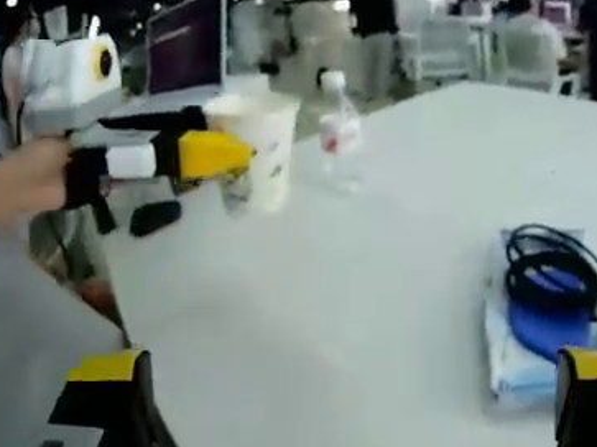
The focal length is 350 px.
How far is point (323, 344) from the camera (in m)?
0.283
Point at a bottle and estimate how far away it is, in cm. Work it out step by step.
Location: (339, 124)
Opposite edges: (319, 133), (360, 130)
Span in the image = sqrt((360 - 319)**2 + (133 - 130)**2) = 41 px
True span ~ 5.8 cm
Depth = focal length * true span / span in the image = 350 * 5.8 / 41 = 49.5 cm
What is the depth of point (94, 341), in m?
0.259
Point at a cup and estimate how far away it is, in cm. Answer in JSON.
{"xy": [263, 119], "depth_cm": 21.5}
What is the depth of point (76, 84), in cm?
16.7
